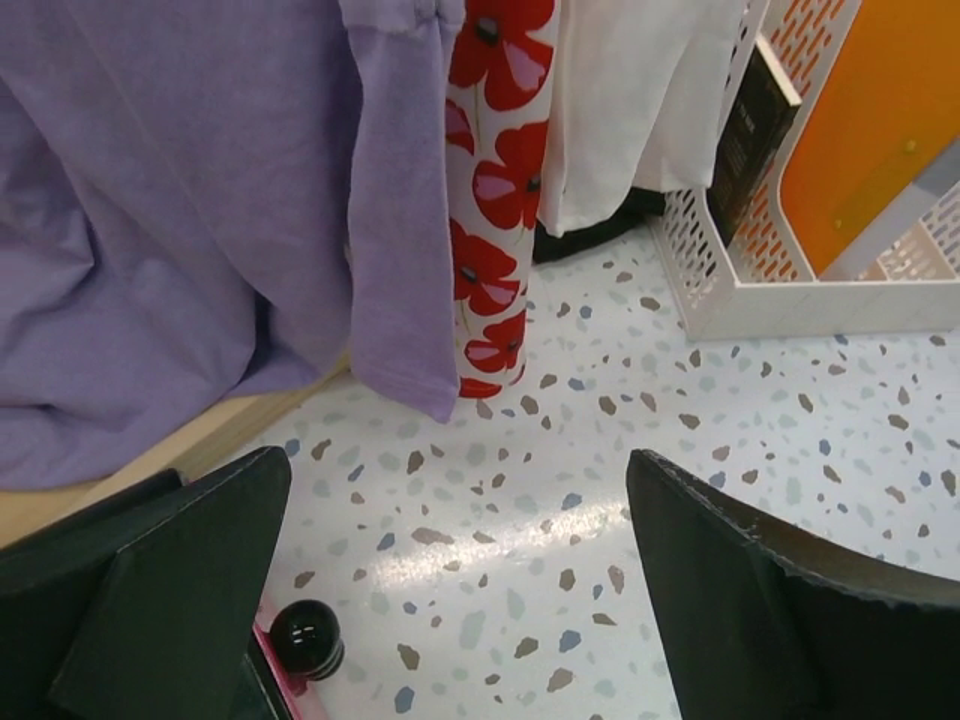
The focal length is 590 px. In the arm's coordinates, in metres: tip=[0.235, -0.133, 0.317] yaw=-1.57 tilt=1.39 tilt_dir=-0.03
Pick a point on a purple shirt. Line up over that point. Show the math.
Purple shirt: pixel (195, 195)
Going straight down, the gripper lands at: (404, 623)
Offset right in the image ≈ -0.118 m
Offset up in the image ≈ 0.153 m
Image right, in the arm's axes = (cos(yaw), sin(yaw)) = (cos(-1.57), sin(-1.57)) = (0.001, -1.000)
Image up, in the arm's axes = (-sin(yaw), cos(yaw)) = (1.000, 0.001)
Move = offset right * image right + offset up * image up = -0.118 * (0.001, -1.000) + 0.153 * (1.000, 0.001) = (0.153, 0.118) m
Goal = tip + move = (0.235, -0.133) + (0.153, 0.118) = (0.388, -0.015) m
Length of the move = sqrt(0.153^2 + 0.118^2) = 0.193 m
Already lined up (within 0.02 m)? 0.193 >= 0.02, so no
